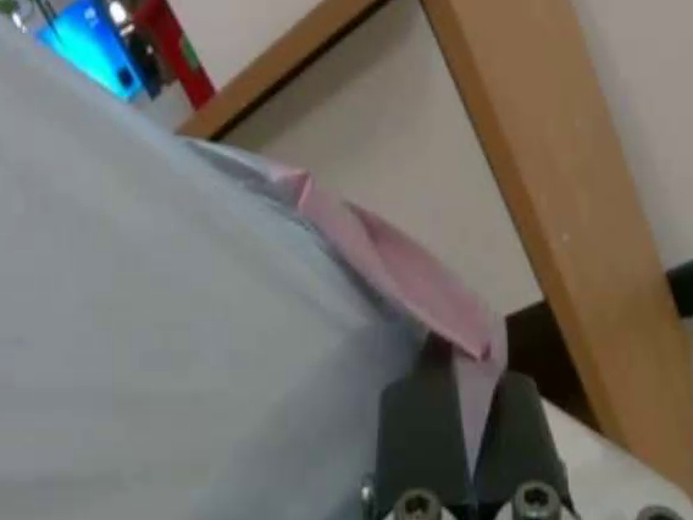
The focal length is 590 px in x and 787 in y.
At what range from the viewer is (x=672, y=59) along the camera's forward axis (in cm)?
58.0

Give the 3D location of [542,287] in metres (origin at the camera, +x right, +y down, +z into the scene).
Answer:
(0.111, 0.012, 0.329)

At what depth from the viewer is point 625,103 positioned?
61.2 centimetres

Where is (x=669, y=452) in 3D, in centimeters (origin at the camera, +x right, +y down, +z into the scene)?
(24.4, 10.9, 42.2)

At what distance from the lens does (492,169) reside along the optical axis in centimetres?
31.2

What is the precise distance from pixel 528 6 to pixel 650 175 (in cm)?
31.9

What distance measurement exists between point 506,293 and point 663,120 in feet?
1.23

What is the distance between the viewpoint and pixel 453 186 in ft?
1.08

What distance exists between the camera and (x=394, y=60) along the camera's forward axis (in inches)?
12.05

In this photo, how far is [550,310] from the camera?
0.34 meters

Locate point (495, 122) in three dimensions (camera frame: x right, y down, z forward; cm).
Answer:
(7.6, -5.2, 29.9)

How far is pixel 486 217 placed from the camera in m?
0.33

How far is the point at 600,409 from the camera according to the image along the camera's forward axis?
33.8 centimetres

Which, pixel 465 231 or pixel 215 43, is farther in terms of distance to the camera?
pixel 215 43

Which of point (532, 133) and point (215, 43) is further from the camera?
point (215, 43)

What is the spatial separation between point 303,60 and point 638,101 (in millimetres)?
449

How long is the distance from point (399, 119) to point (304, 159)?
0.205 feet

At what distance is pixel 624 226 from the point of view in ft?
1.59

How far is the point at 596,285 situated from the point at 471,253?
9.1cm

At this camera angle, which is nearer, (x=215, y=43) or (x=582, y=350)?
(x=582, y=350)

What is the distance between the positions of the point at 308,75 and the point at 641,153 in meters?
0.46
